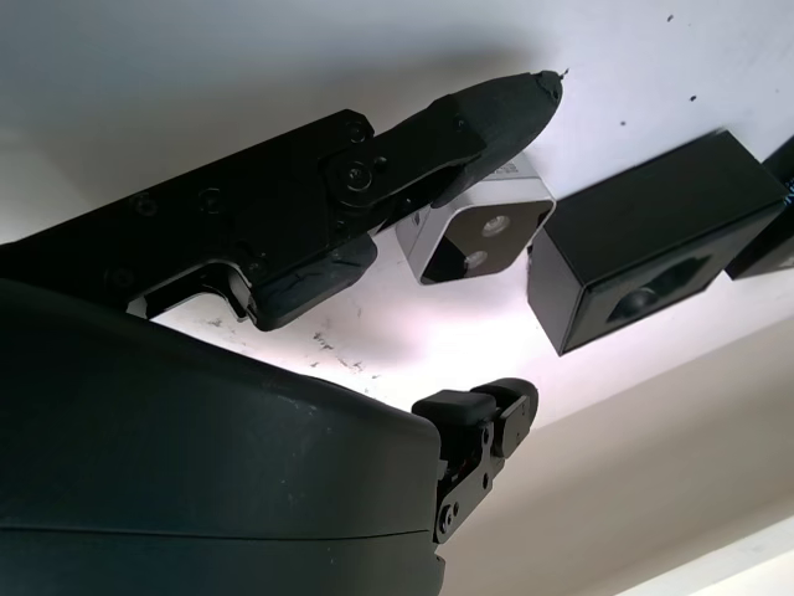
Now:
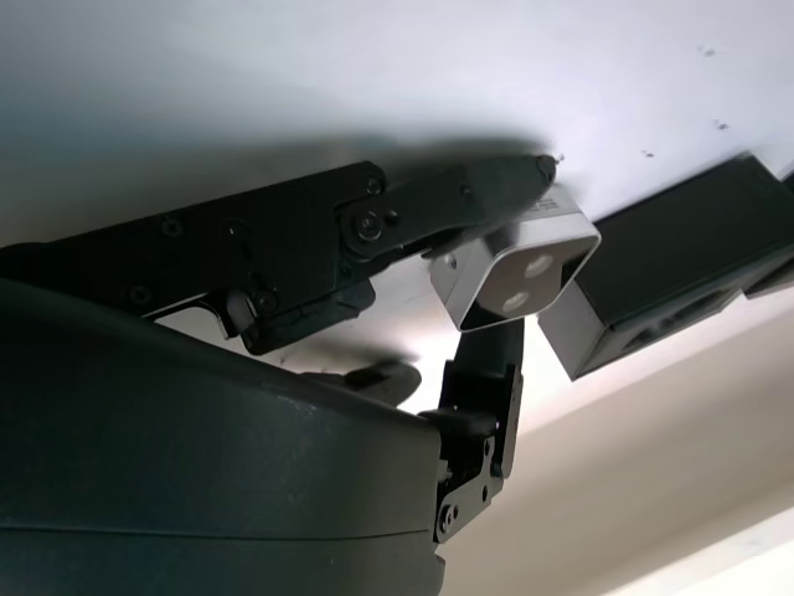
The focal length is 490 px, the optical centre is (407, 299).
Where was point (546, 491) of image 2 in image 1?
[550, 493]
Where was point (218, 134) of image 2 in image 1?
[216, 78]
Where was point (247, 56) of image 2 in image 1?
[240, 4]
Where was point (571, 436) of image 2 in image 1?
[576, 438]
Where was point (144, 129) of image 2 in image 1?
[151, 69]
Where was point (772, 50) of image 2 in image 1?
[734, 22]
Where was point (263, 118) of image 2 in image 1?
[256, 64]
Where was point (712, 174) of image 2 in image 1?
[689, 148]
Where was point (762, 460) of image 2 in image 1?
[770, 466]
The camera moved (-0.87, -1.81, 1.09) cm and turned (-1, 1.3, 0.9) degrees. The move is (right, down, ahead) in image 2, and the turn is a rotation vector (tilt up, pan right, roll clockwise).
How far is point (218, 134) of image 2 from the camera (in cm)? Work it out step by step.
Same point in image 1: (216, 78)
Lens distortion: small
Without the rotation = (216, 78) rotated by (1, -1.3, -0.9) degrees = (198, 69)
Disparity in y = 69 - 134 = -65 px
Pixels from centre = 69 - 299 = -230 px
Depth = (focal length * move down - pixels from centre * move ahead) / disparity = (490 * (-1.81) - (-230) * 1.09) / (-65) = (-886.9 - (-250.7)) / (-65) = -636.2 / (-65) = 9.8 cm
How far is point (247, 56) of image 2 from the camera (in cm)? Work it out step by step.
Same point in image 1: (240, 4)
Lens distortion: small
Without the rotation = (240, 4) rotated by (1, -1.3, -0.9) degrees = (221, -7)
Disparity in y = -7 - 56 = -63 px
Pixels from centre = -7 - 299 = -306 px
Depth = (focal length * move down - pixels from centre * move ahead) / disparity = (490 * (-1.81) - (-306) * 1.09) / (-63) = (-886.9 - (-333.54)) / (-63) = -553.36 / (-63) = 8.8 cm
